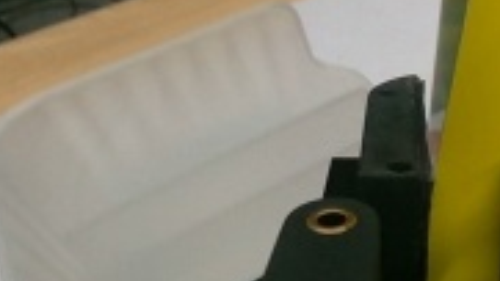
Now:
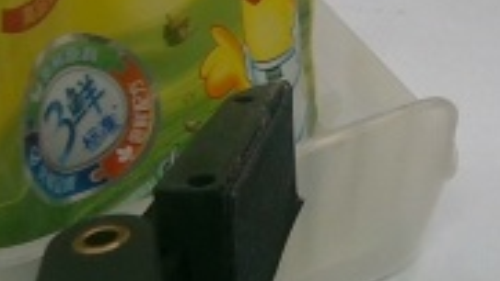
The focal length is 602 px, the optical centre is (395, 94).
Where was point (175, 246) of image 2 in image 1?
on the gripper
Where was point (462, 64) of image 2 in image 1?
out of view
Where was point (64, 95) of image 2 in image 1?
out of view
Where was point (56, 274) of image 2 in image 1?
on the gripper
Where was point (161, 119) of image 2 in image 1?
out of view
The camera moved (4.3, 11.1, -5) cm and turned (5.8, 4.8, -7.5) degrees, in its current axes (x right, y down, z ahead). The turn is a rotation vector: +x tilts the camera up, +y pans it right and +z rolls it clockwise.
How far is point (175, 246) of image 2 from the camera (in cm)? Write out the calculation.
In image 1: it moves with the camera, so can't triangulate
Estimated depth ≈ 7.1 cm
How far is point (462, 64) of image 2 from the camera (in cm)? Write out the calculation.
In image 1: out of view, so can't triangulate
Estimated depth ≈ 32.5 cm
